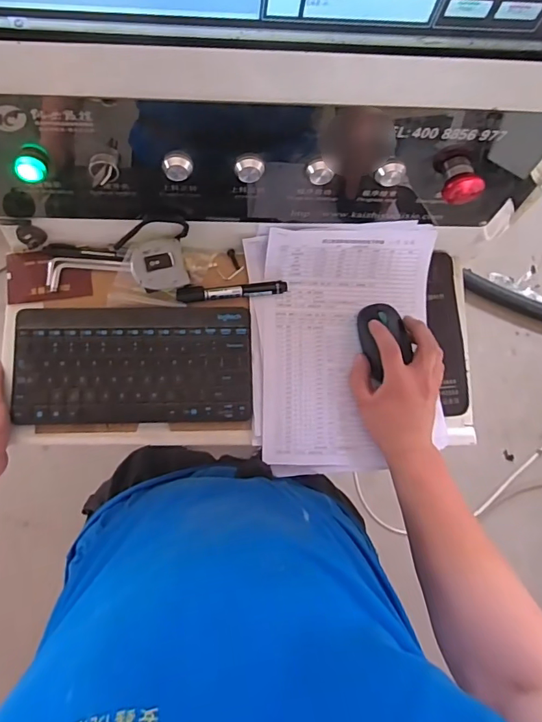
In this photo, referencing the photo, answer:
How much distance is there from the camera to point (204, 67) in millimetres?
352

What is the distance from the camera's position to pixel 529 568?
166.8cm

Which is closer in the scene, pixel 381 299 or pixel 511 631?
pixel 511 631

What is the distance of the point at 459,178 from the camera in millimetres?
466

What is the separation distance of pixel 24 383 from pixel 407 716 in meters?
0.469

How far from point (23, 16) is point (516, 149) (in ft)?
1.546

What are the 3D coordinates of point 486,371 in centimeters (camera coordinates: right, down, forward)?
(68.7, 1.1, 159.4)

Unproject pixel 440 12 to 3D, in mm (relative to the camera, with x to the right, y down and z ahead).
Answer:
(133, -277, 340)

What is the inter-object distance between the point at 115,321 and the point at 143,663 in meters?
0.369

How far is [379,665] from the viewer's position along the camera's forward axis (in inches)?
12.36

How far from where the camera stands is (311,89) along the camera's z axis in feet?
1.238

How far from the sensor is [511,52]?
0.382 m

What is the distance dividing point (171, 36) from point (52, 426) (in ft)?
1.449

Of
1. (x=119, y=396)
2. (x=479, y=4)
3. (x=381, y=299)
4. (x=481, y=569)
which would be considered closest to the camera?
(x=479, y=4)

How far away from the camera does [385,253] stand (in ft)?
1.918

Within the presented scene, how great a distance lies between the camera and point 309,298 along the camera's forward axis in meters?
0.595

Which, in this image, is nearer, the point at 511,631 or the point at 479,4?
the point at 479,4

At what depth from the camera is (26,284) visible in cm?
54.7

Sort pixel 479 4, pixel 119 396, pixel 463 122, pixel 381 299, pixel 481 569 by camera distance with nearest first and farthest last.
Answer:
1. pixel 479 4
2. pixel 463 122
3. pixel 481 569
4. pixel 119 396
5. pixel 381 299

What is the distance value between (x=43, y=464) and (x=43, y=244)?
103.1 cm

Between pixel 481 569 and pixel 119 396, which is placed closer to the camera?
pixel 481 569

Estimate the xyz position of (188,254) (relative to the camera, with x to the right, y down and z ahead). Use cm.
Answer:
(-10.7, -14.1, 57.3)

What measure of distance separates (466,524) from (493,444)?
121.5 centimetres
